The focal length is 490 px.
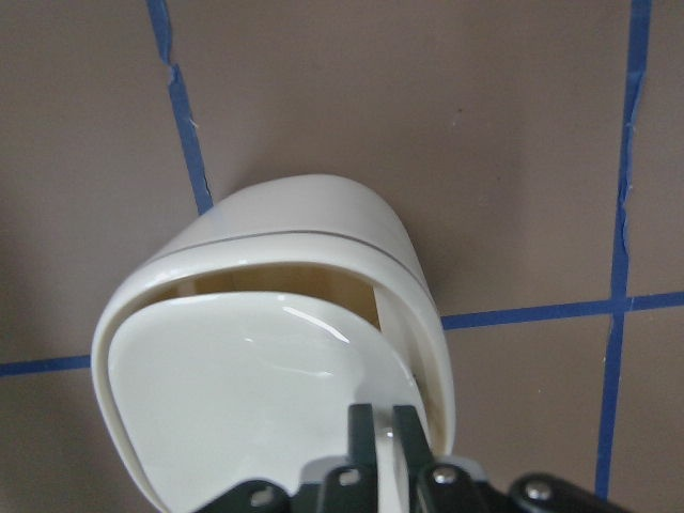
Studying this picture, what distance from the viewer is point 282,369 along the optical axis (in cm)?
16.4

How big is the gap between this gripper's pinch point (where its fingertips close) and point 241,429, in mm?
52

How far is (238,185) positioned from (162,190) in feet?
0.145

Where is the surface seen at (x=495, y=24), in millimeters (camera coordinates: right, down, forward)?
(74, -116, 250)

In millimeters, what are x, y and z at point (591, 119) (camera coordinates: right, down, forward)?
(131, -72, 266)

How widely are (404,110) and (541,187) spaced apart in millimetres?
90

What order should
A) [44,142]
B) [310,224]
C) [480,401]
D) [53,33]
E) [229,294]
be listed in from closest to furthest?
[229,294], [310,224], [53,33], [44,142], [480,401]

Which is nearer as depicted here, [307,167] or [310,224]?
[310,224]

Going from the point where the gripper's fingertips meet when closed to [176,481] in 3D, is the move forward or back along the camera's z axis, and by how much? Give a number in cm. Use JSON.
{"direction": "forward", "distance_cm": 3.1}

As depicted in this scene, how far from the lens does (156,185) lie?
285 mm

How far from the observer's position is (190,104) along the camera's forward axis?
268 millimetres

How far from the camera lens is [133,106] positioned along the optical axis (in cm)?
26.9

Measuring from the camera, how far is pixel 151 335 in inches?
6.47

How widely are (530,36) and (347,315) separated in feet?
0.613

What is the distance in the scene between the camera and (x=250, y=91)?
0.265 meters

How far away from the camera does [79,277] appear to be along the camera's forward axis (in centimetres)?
30.9

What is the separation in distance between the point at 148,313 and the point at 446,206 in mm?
181

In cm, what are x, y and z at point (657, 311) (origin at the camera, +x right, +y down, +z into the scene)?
(19.4, 3.7, 30.8)

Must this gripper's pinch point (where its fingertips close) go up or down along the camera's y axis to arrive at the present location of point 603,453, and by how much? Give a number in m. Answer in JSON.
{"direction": "down", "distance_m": 0.083}

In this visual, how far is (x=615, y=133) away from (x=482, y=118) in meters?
0.073

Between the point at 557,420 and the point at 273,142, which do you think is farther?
the point at 557,420

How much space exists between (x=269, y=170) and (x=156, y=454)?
0.158 metres

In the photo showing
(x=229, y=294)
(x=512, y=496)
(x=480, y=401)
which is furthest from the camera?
(x=480, y=401)

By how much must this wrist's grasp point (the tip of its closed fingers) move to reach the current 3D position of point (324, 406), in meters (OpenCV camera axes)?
(-0.019, -0.008, 0.009)

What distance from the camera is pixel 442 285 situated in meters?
0.305

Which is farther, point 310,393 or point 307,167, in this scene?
point 307,167

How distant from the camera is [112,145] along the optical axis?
27.7 cm
